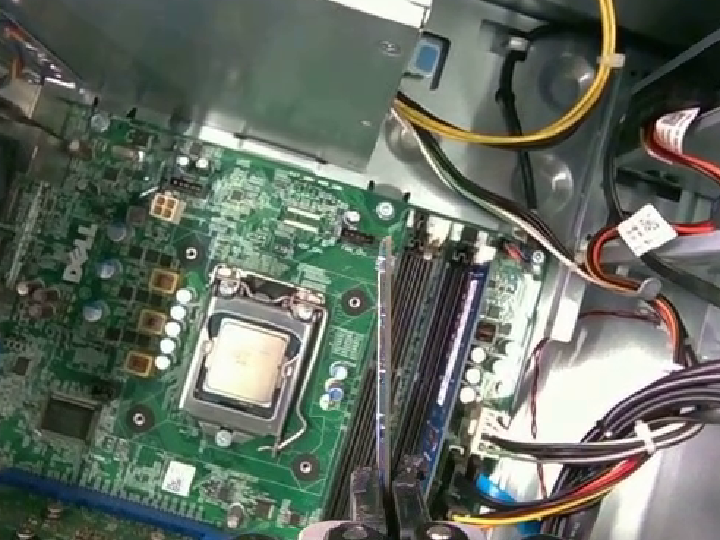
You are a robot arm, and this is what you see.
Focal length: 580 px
the camera and the processor seen at (x=245, y=362) less than 50 cm apart?
Answer: Yes.
How much distance separates the camera from pixel (x=300, y=296)? No need to be exact.
Answer: 26 cm.
What depth would a depth sensor at the camera report for pixel (x=63, y=409)? No need to be exact.
Answer: 25 cm.
Estimate depth: pixel (x=347, y=349). No need to be exact.
Answer: 26 cm.
Can you tell how far pixel (x=360, y=306) is from the camera? No need to be exact.
Answer: 26 cm.
Could you estimate how far pixel (x=270, y=79) is from the camera? No need to be exact.
Answer: 18 cm.
camera to pixel (x=640, y=62) distance pls
No need to be exact.
Answer: 28 cm.
